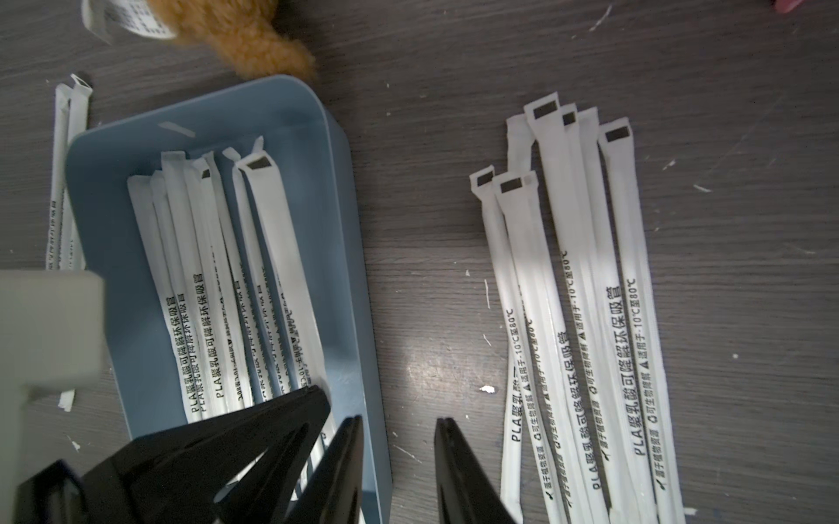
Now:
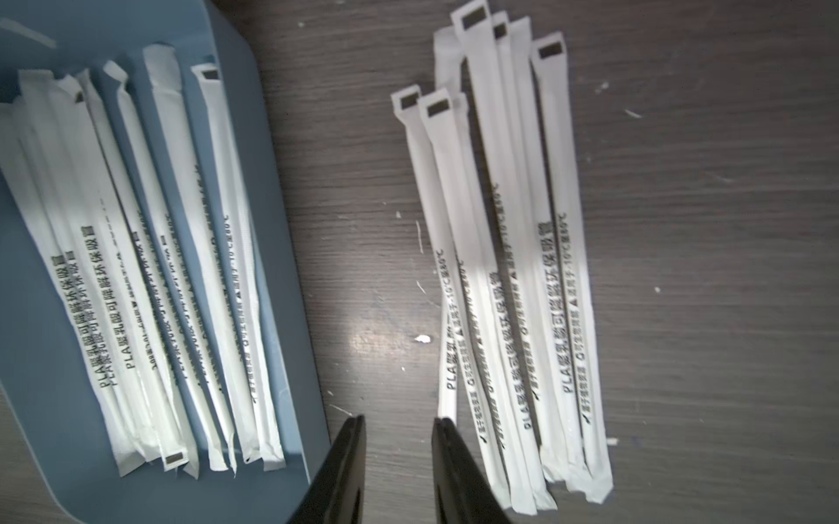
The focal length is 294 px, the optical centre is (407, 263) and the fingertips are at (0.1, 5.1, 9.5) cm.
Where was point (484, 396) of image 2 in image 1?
[550, 451]
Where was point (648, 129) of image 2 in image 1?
[718, 202]
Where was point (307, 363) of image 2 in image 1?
[376, 404]
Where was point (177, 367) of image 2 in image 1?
[260, 399]
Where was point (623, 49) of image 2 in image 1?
[690, 131]
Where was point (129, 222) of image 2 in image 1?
[233, 272]
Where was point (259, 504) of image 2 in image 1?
out of view
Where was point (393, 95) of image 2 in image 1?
[471, 175]
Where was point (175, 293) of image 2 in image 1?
[266, 334]
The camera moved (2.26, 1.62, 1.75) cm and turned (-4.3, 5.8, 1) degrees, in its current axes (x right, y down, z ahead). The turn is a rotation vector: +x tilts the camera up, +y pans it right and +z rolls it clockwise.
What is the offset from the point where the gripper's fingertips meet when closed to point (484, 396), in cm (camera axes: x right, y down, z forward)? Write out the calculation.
Same point in image 1: (550, 451)
Lens distortion: small
Corrected for the turn = (550, 451) rotated by (4.3, -5.8, -1) degrees = (513, 412)
Shift in x = 513 - 484 = 29 px
Pixels from centre = 513 - 407 = 106 px
Depth = (focal length * move right - pixels from centre * move ahead) / shift = (294 * 2.26 - 106 * 1.75) / 29 = (664.44 - 185.5) / 29 = 478.94 / 29 = 16.5 cm
Right of the camera: about 4.3 cm
Down from the camera: about 7.0 cm
Offset = (right, down, depth) - fingertips = (4.3, 7.0, 16.5) - (0.1, 5.1, 9.5) = (4.2, 1.9, 7.0) cm
Would closing now pinch that exact spot? no
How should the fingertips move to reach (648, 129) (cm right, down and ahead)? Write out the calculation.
Same point in image 1: (718, 202)
Lens distortion: small, but non-square pixels can throw off triangulation
Estimated depth: about 13.0 cm
Right of the camera: about 10.7 cm
Down from the camera: about -5.5 cm
Offset = (right, down, depth) - fingertips = (10.7, -5.5, 13.0) - (0.1, 5.1, 9.5) = (10.6, -10.6, 3.5) cm
Would closing now pinch that exact spot? no
